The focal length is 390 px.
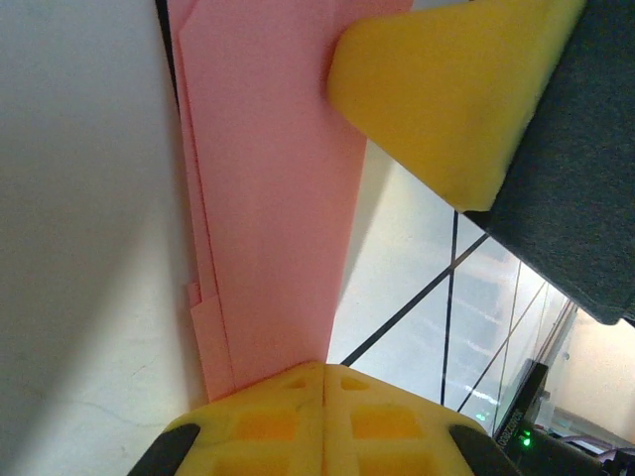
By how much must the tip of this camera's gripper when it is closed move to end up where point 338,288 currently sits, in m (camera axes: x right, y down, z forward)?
(0.004, -0.023, 0.002)

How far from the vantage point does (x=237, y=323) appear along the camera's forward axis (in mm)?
75

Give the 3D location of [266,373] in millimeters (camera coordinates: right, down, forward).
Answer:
(-10, 28, 83)

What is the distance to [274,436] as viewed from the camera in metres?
0.071

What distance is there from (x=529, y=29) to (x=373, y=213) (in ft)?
0.189

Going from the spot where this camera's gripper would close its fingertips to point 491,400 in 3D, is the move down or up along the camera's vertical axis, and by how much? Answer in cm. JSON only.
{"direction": "down", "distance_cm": 7.8}

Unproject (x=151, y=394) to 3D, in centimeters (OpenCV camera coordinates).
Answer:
(-2.8, 2.6, 6.6)

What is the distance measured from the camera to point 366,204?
10.1 centimetres

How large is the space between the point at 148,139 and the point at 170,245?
17 millimetres

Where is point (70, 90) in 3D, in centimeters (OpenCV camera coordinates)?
(-3.0, -1.8, 4.8)

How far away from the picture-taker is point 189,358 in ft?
0.231

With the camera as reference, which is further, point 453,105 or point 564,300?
point 564,300

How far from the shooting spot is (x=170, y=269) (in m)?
0.063

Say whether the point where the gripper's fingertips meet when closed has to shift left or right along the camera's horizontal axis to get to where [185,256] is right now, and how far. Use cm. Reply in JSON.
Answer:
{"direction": "left", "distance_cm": 2.3}

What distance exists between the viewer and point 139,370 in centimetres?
6.3

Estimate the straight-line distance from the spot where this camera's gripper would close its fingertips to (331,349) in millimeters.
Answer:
12

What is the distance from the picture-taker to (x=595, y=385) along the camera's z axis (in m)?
0.587

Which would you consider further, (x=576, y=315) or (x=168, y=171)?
(x=576, y=315)

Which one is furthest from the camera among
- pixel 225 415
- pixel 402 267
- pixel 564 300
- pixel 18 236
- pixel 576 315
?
pixel 576 315

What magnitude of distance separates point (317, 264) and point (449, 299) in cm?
9.5

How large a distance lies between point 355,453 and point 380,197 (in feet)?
0.213

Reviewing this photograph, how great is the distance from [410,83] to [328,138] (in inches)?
0.89

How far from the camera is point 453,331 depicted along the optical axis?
0.574 ft

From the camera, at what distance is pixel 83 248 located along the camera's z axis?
5.3 cm

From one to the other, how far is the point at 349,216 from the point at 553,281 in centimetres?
4.4

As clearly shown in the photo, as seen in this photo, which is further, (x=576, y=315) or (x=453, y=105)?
(x=576, y=315)

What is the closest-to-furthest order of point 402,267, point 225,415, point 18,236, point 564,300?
point 18,236 → point 225,415 → point 402,267 → point 564,300
